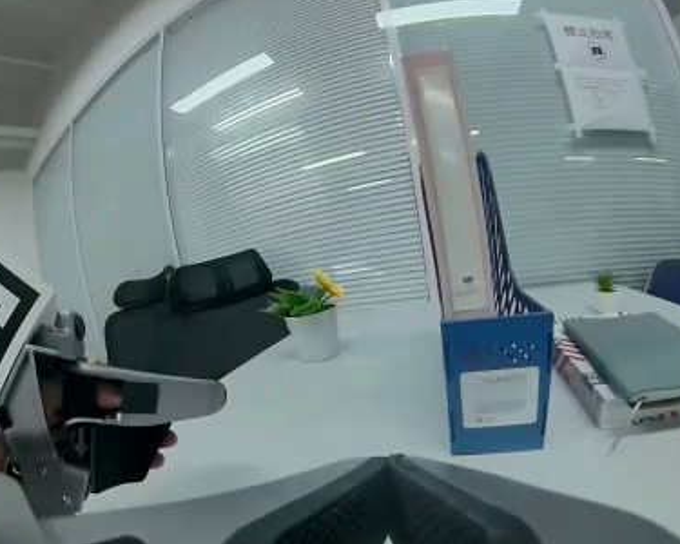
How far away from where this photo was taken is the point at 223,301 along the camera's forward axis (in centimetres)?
91.2

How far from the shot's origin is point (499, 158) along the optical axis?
29.65 inches

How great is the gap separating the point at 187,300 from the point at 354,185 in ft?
2.194

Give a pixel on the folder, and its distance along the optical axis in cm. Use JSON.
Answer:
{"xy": [441, 182], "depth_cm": 18.8}

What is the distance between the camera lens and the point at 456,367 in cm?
18.4

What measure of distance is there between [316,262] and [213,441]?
73.7 cm

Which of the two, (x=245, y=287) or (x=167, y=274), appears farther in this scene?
(x=167, y=274)

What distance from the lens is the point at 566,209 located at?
0.690 m

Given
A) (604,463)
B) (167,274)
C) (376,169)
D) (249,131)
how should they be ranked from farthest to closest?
1. (167,274)
2. (249,131)
3. (376,169)
4. (604,463)

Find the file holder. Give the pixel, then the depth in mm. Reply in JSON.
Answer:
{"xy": [499, 378], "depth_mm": 171}

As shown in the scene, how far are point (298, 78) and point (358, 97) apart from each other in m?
0.252

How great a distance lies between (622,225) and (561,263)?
264 mm

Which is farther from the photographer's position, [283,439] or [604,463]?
[283,439]

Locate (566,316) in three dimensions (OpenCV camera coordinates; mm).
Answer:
(453, 74, 434)

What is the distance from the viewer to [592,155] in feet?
2.106

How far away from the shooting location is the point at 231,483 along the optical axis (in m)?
0.221

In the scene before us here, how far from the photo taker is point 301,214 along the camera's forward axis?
993 millimetres

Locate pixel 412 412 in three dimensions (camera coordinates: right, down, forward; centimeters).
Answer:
(8.1, 16.0, 27.7)

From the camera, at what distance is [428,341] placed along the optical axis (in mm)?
487
